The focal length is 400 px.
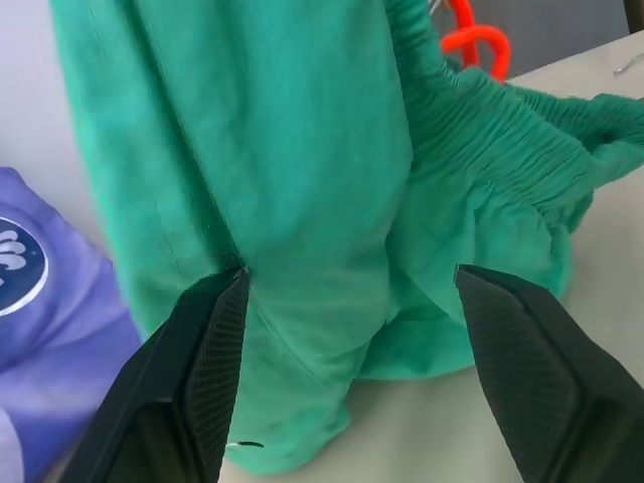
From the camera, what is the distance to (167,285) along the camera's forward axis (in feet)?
0.341

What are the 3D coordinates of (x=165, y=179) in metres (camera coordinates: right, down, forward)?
(-0.037, -0.015, 0.092)

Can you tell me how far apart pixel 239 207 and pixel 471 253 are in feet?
0.323

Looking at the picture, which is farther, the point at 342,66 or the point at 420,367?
the point at 420,367

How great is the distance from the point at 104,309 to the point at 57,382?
0.236ft

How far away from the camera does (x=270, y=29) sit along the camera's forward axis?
0.084 m

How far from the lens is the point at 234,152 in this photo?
9.2 cm

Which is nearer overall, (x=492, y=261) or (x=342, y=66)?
(x=342, y=66)

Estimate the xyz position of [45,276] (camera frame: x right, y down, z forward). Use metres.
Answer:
(-0.263, 0.031, 0.370)

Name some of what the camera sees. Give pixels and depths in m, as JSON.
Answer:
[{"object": "shorts", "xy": [322, 201], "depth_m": 0.095}]

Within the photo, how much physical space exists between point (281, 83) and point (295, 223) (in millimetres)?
33

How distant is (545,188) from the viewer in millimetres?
148

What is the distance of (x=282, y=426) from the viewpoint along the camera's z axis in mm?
162

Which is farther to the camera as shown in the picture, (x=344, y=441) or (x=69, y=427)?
(x=69, y=427)

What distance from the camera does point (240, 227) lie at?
0.097m

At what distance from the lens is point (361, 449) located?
19.7 cm

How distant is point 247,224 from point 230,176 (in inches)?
0.48

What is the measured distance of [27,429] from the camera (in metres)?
0.318
